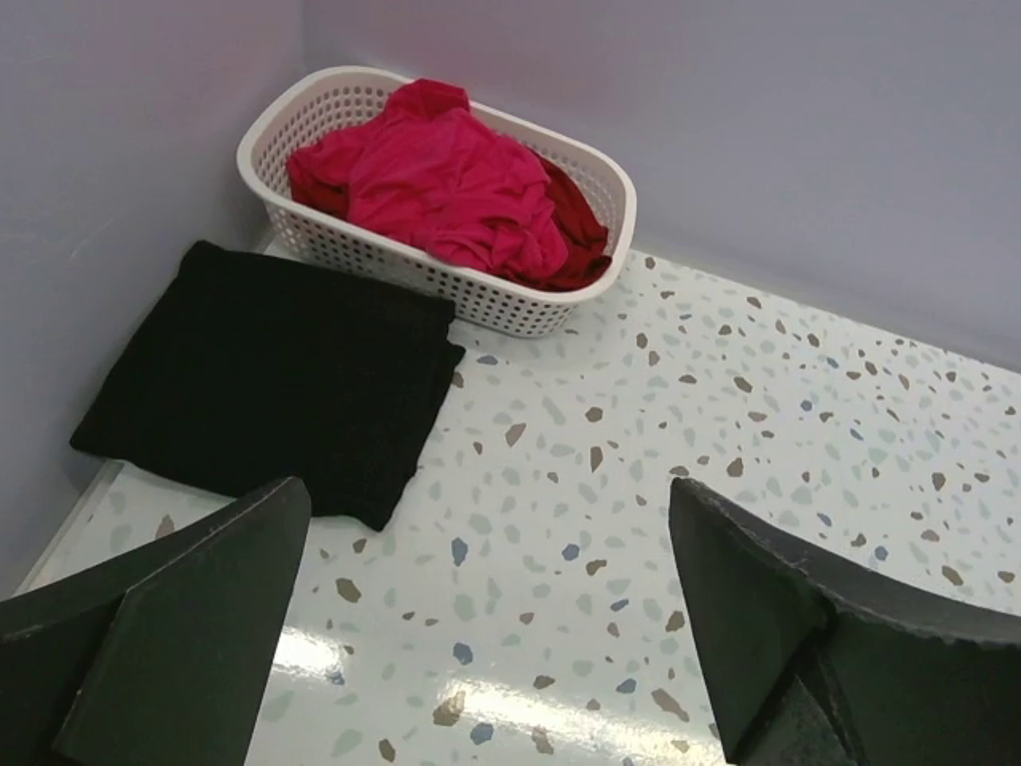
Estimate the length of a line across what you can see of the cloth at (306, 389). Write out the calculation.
Real size ~ 24.3 cm
Edge pixels: (132, 340), (433, 425)
Size in the image = sqrt((433 - 132)**2 + (425 - 340)**2) = 313 px
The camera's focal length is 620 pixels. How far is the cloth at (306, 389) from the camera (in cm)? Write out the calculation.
Depth = focal length * real size / size in the image = 620 * 24.3 / 313 = 48.1 cm
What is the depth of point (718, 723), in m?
0.115
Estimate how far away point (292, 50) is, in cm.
62.8
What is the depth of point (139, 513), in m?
0.435
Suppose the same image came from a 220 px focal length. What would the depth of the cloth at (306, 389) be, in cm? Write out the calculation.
Depth = focal length * real size / size in the image = 220 * 24.3 / 313 = 17.1 cm
